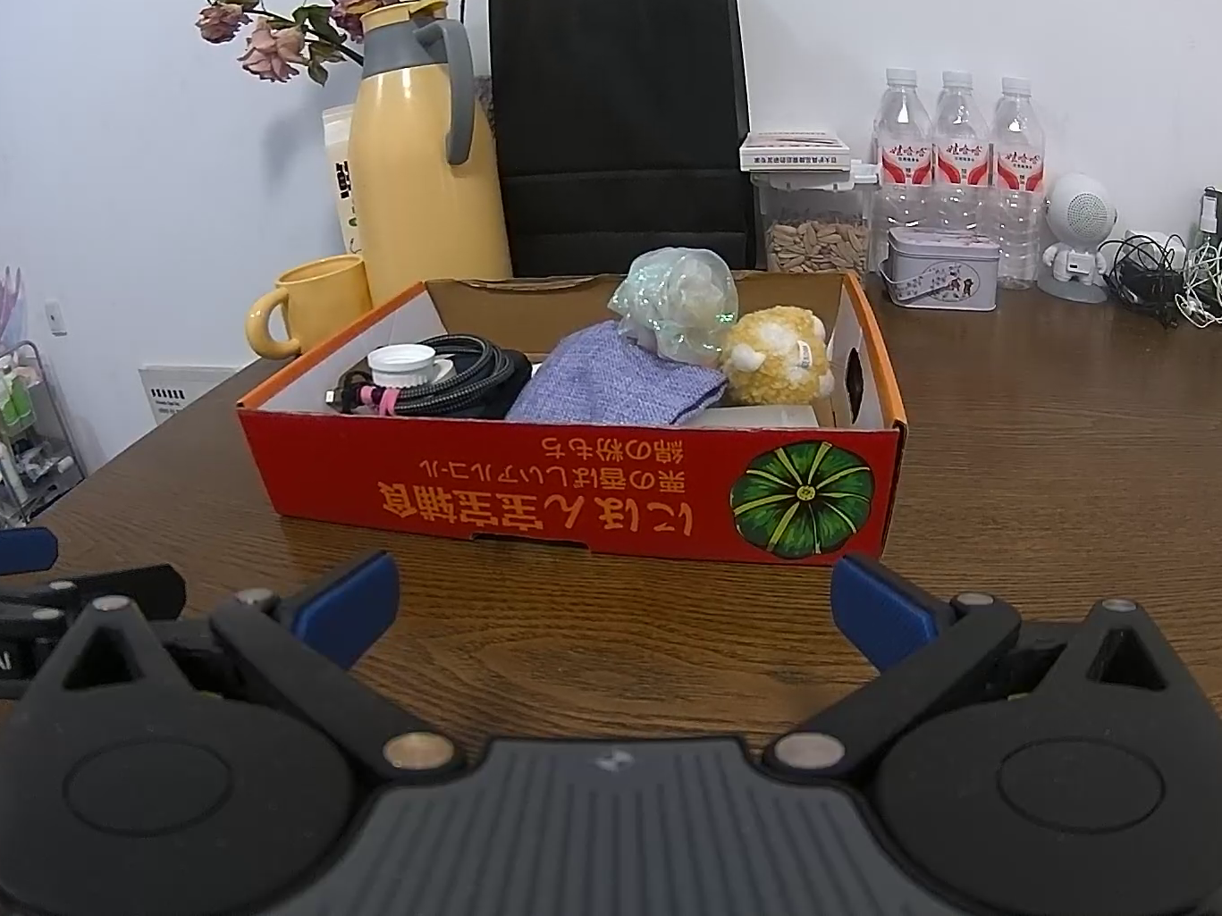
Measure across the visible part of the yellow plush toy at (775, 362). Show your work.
Physical span ≈ 4.9 cm
Edges: (766, 308), (782, 403)
Span in pixels = √((782 − 766)² + (403 − 308)²) = 96 px
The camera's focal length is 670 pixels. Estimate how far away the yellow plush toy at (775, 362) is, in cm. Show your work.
Depth = focal length × physical span / span in pixels = 670 × 4.9 / 96 = 34.2 cm
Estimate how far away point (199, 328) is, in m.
1.045
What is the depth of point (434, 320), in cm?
51.6
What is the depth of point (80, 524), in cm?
34.9
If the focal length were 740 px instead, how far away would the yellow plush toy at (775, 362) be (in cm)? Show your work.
Depth = focal length × physical span / span in pixels = 740 × 4.9 / 96 = 37.8 cm
